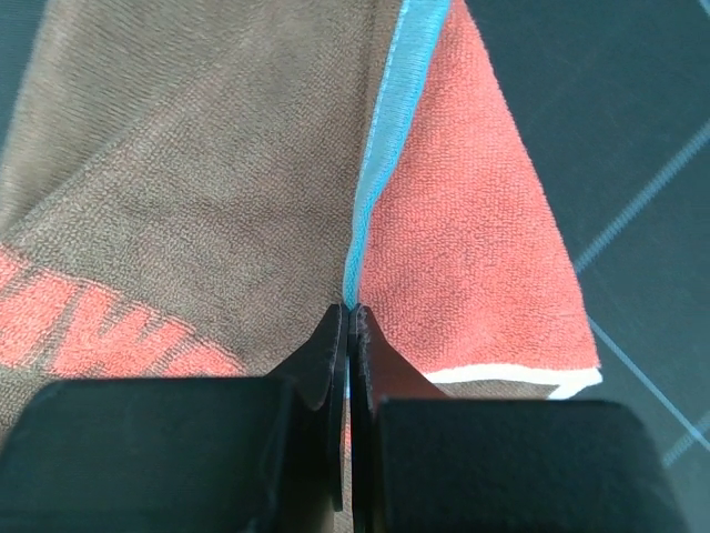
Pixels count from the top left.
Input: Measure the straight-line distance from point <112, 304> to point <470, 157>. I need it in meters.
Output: 0.132 m
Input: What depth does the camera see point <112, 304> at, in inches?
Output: 5.8 in
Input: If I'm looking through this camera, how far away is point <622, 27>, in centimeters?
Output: 15.4 cm
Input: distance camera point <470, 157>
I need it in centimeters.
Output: 14.6 cm
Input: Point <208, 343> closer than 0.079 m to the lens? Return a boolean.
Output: false
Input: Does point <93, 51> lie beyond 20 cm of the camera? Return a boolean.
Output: false
